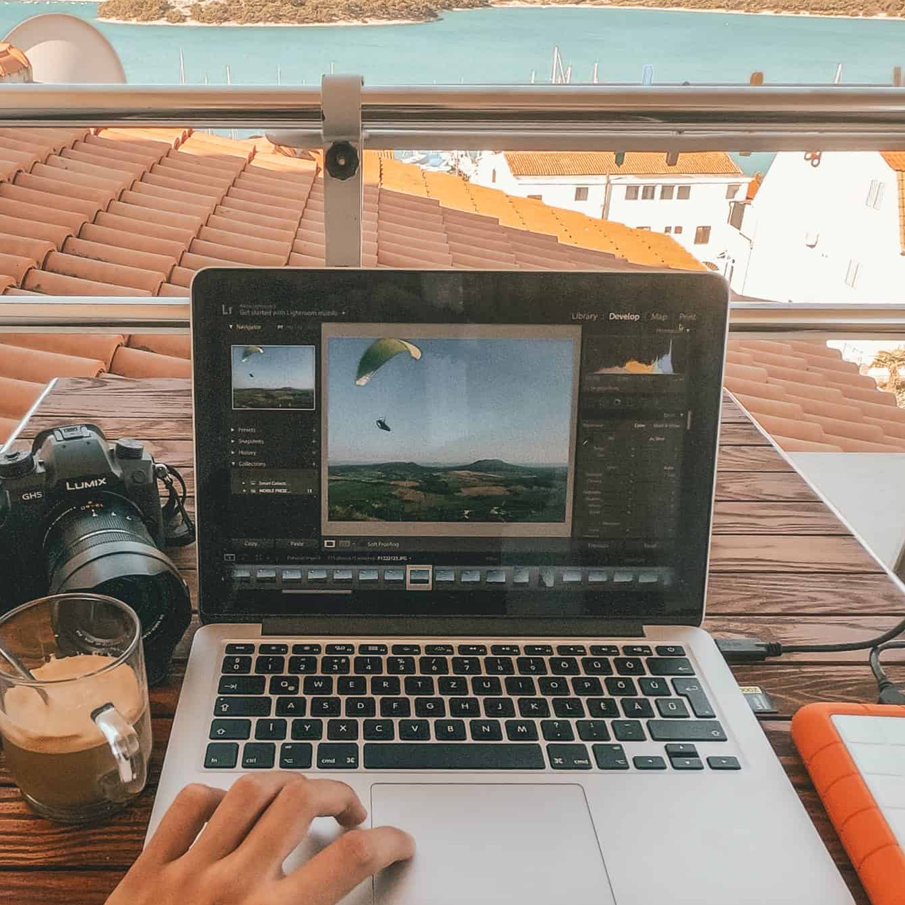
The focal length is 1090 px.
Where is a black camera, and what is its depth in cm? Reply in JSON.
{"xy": [68, 529], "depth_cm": 58.7}
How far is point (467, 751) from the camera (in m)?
0.524
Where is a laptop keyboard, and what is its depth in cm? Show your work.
Location: (463, 707)
Endpoints: (215, 707), (717, 718)
Size in pixels = sqrt((717 - 215)**2 + (718 - 707)**2) = 502 px
Real size ~ 25.3 cm
Depth = focal length * real size / size in pixels = 1090 * 25.3 / 502 = 54.9 cm
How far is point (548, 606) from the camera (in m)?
0.607
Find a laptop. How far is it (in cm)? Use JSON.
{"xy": [486, 598], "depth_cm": 60.6}
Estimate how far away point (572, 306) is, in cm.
57.9
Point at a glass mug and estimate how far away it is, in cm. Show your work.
Location: (73, 705)
Endpoints: (61, 597), (85, 823)
Size in pixels = sqrt((85 - 61)**2 + (823 - 597)**2) = 227 px
Real size ~ 10.2 cm
Depth = focal length * real size / size in pixels = 1090 * 10.2 / 227 = 49.0 cm
